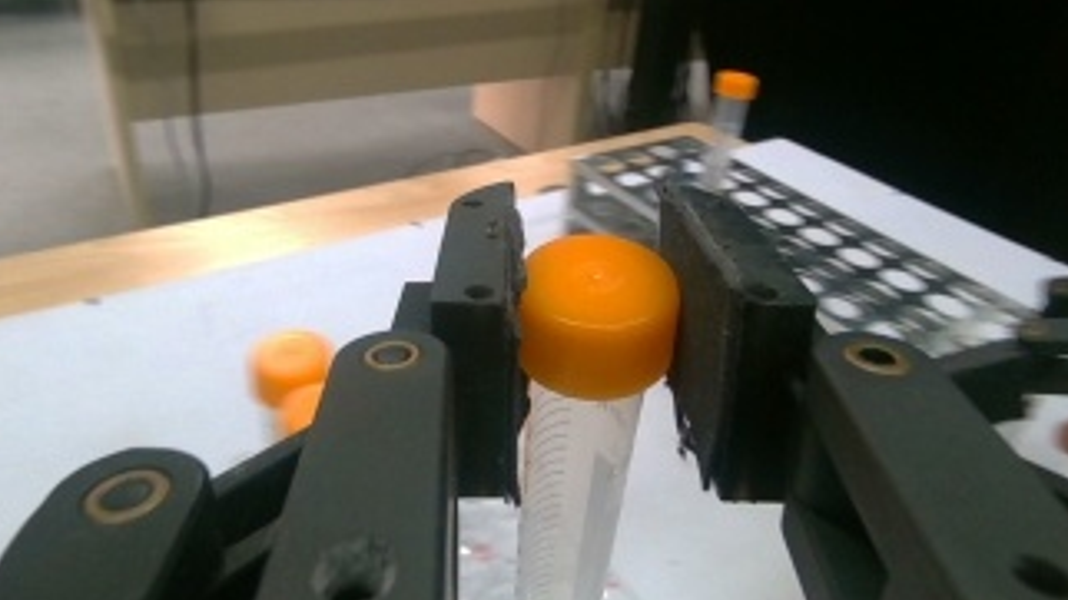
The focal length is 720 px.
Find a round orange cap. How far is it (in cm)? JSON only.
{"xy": [293, 359], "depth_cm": 18.7}
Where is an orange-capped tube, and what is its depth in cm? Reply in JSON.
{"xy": [598, 306], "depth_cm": 8.9}
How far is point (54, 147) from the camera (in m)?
2.107
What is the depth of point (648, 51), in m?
1.600
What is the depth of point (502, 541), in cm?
20.7
